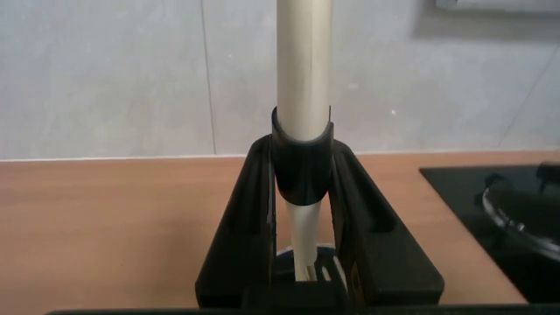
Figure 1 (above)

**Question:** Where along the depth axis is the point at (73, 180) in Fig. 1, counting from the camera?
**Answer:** around 56.6cm

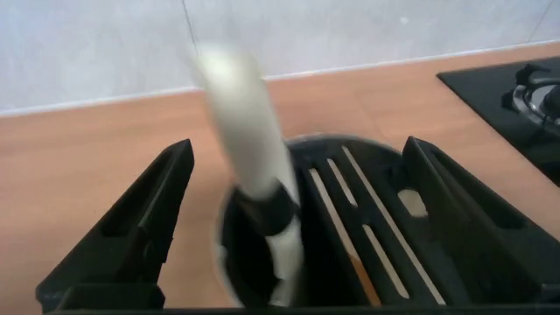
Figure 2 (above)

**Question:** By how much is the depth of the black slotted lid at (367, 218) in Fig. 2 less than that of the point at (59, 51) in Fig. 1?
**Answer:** 36.8cm

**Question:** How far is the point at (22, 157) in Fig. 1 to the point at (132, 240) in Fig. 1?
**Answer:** around 42.3cm

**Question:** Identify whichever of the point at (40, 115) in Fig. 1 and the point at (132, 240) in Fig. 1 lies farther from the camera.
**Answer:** the point at (40, 115) in Fig. 1

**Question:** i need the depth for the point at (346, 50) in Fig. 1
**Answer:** around 58.5cm

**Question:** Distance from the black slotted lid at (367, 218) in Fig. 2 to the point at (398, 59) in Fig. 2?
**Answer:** around 65.6cm

